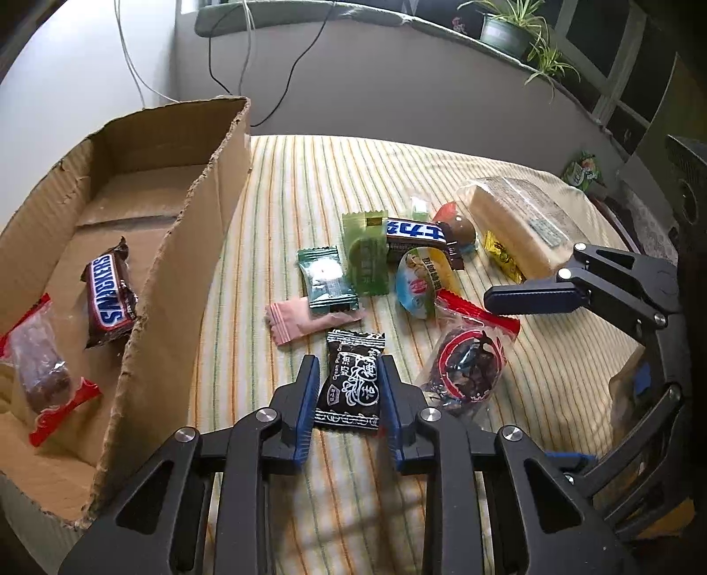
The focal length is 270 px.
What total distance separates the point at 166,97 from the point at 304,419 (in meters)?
0.606

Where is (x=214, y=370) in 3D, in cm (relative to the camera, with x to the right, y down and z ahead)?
(-6.2, 3.5, 11.2)

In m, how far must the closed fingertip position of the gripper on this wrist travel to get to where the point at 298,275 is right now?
0.057

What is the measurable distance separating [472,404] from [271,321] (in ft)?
0.326

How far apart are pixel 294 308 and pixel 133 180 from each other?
0.674 feet

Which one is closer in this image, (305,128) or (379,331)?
(379,331)

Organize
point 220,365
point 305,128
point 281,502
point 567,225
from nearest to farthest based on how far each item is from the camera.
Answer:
1. point 281,502
2. point 220,365
3. point 567,225
4. point 305,128

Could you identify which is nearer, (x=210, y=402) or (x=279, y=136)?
(x=210, y=402)

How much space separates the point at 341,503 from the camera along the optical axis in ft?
0.288

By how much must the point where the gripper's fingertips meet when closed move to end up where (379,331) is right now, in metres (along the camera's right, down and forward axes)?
(0.016, -0.016, 0.009)

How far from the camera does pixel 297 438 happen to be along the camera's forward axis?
2.84 inches

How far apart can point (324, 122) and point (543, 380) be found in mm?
609

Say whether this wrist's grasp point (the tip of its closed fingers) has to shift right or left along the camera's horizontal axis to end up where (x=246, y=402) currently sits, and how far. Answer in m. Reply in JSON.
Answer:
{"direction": "left", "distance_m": 0.044}

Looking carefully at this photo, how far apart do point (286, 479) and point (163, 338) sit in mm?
72

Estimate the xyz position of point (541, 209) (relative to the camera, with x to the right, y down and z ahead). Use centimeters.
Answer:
(16.7, -7.4, 18.5)

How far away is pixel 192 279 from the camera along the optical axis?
0.102 metres

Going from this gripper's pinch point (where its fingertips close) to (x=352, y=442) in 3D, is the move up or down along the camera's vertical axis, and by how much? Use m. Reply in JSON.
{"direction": "down", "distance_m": 0.028}

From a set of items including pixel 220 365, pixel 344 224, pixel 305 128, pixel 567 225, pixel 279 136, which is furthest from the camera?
pixel 305 128

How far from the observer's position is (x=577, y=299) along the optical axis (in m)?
0.101

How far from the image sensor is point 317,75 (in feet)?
1.382

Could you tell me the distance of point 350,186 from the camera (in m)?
0.205

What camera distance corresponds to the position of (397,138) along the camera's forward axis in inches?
22.47

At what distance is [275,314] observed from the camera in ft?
0.424

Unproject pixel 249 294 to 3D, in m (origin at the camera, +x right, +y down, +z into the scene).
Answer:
(-0.053, 0.000, 0.138)

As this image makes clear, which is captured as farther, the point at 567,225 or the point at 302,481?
the point at 567,225

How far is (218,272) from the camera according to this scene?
0.469ft

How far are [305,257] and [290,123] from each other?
51.1 cm
